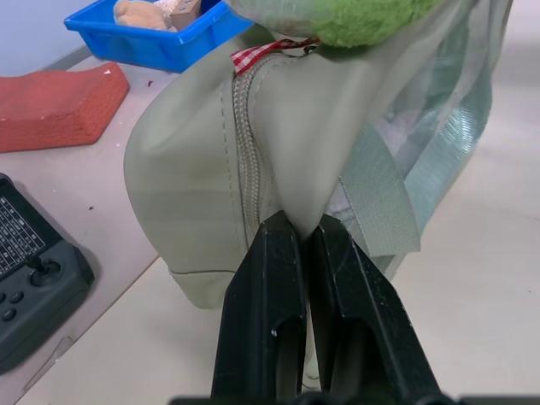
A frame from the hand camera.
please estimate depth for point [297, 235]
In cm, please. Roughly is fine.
That's 8 cm.
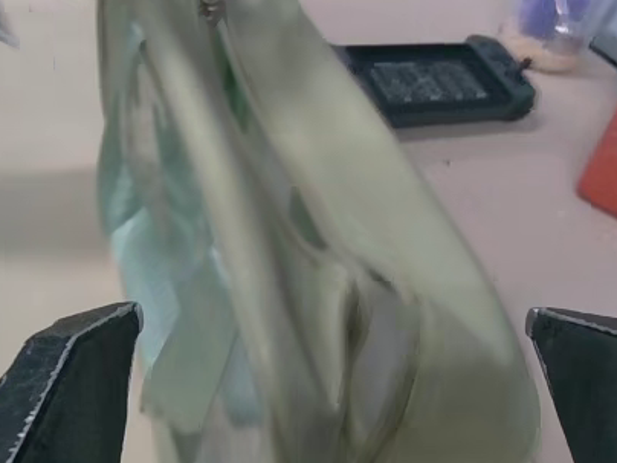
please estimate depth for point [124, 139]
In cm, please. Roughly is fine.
That's 26 cm.
